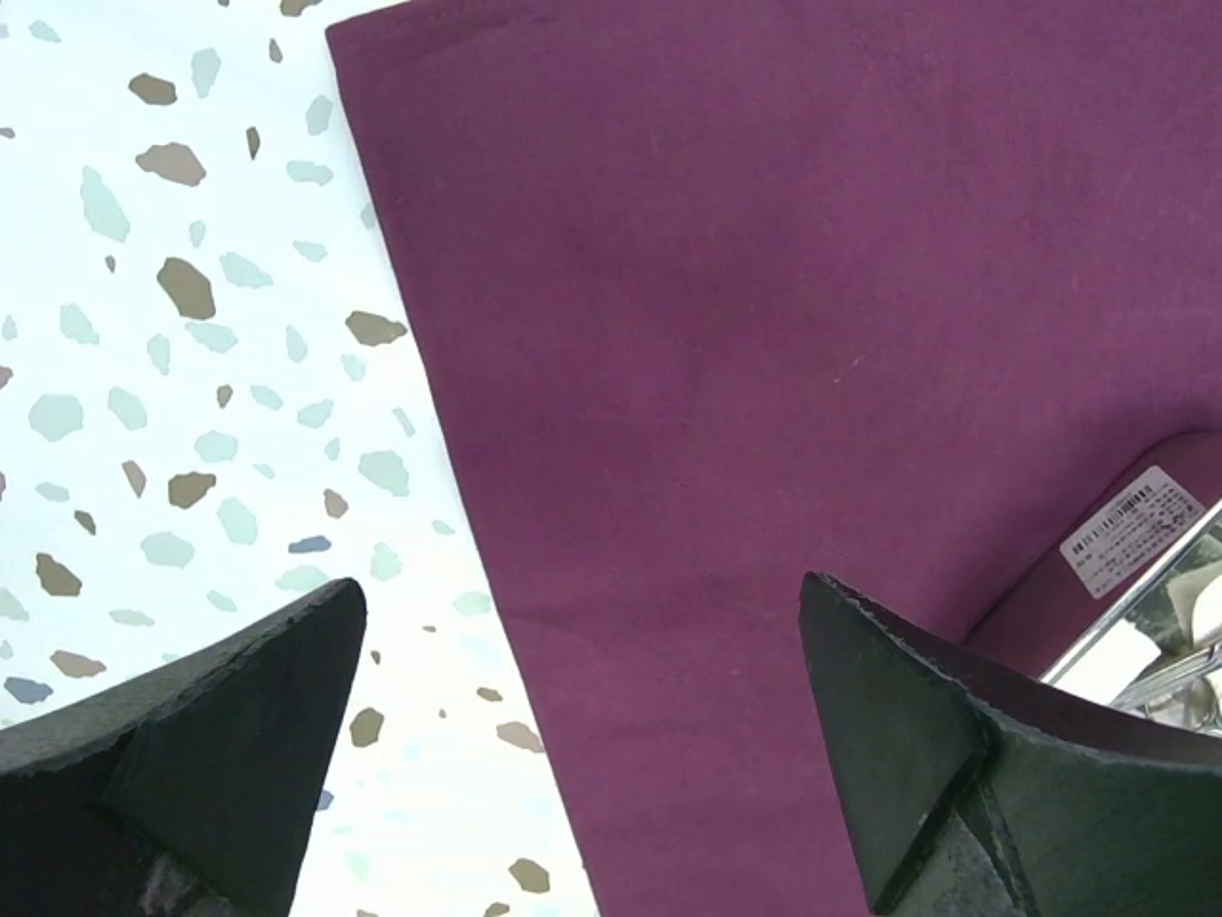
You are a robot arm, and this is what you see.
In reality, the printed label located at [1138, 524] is 2.2 centimeters wide.
